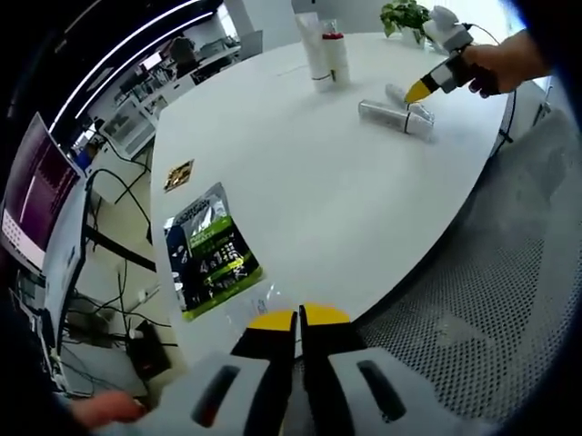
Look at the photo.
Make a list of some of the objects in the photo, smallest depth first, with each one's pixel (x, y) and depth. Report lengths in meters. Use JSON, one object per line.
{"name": "clear plastic wrapper", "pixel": [264, 297], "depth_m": 0.175}
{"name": "clear plastic wrapper", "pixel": [400, 120], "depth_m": 0.224}
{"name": "clear plastic wrapper", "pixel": [396, 94], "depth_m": 0.254}

